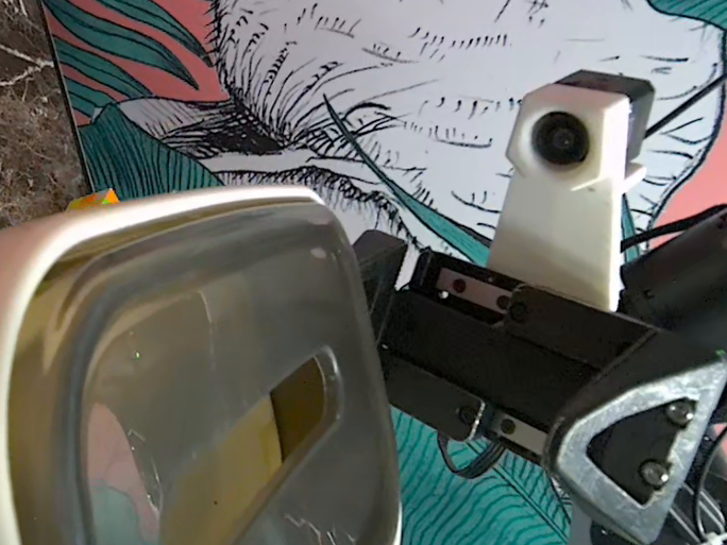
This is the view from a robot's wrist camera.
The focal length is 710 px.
> Of the surface at (512, 43) and the surface at (528, 297), which lies nearer to the camera?
Options: the surface at (512, 43) | the surface at (528, 297)
the surface at (528, 297)
> Find the depth of the surface at (370, 75).
Options: 76.1 cm | 164.0 cm
76.1 cm
> please estimate depth for the surface at (335, 10)
Options: 75.8 cm | 38.5 cm | 106.5 cm | 54.0 cm
75.8 cm
> For this photo, is the surface at (419, 240) or the surface at (127, 274) closer to the camera?
Options: the surface at (419, 240) | the surface at (127, 274)
the surface at (127, 274)
> Work out how far the surface at (419, 240) is from the surface at (512, 43).
Options: 19.3 cm | 40.4 cm | 84.3 cm | 9.3 cm
19.3 cm
> Where along the depth axis is the surface at (134, 73), counting from the camera?
Options: 42.4 cm | 81.0 cm | 22.2 cm
81.0 cm
> Let me check the distance from the surface at (528, 297) to the surface at (134, 73).
Options: 15.6 cm | 40.2 cm | 25.1 cm | 64.5 cm
64.5 cm
